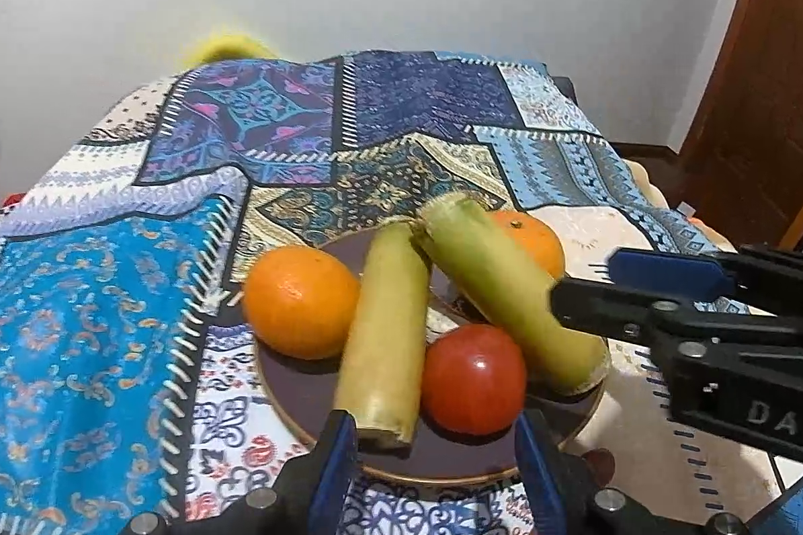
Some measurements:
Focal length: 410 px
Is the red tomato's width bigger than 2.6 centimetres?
Yes

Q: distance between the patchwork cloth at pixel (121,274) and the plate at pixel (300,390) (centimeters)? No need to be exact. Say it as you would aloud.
Sixteen centimetres

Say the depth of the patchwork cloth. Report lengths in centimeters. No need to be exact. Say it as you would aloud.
Twenty-two centimetres

